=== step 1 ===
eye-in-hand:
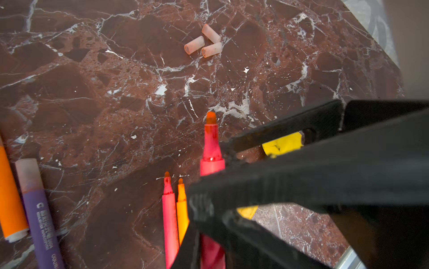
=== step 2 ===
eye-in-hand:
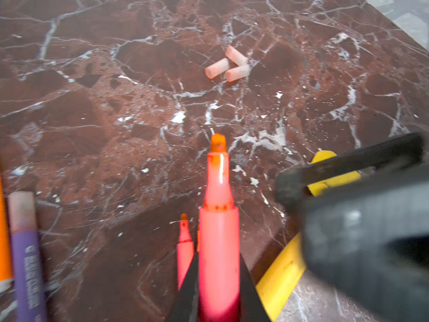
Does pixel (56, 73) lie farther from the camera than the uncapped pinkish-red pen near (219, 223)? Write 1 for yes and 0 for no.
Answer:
1
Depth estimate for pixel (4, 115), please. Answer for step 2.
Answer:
8.4 in
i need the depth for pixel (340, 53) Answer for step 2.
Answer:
13.3 in
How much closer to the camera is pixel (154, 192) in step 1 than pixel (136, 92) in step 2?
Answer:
2.1 in
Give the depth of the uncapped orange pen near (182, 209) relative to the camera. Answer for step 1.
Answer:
7.2 in
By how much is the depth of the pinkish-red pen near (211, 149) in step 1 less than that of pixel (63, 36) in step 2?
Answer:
7.3 in
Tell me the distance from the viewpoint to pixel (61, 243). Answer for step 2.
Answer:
6.7 in
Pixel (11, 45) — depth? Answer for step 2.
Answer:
10.0 in
